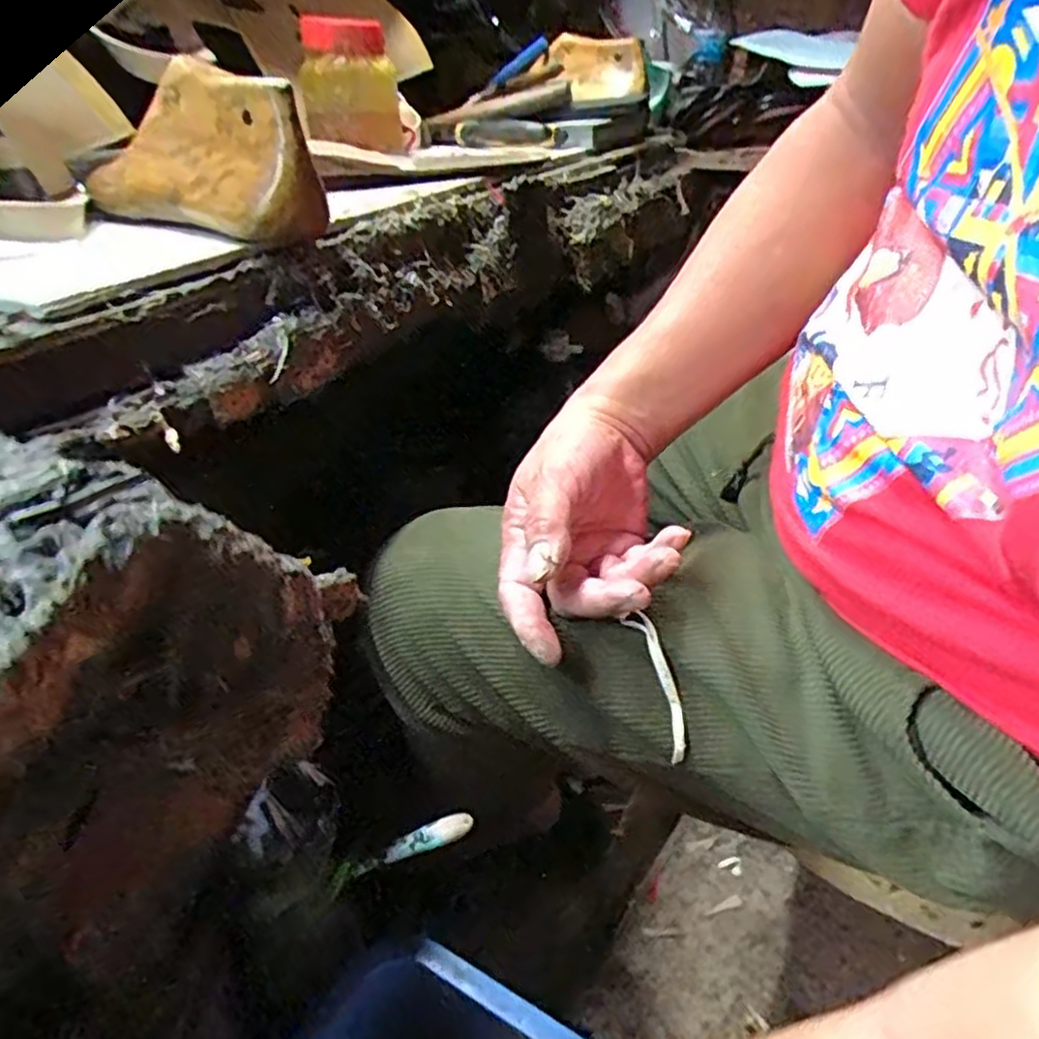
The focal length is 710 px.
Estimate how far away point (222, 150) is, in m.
0.391
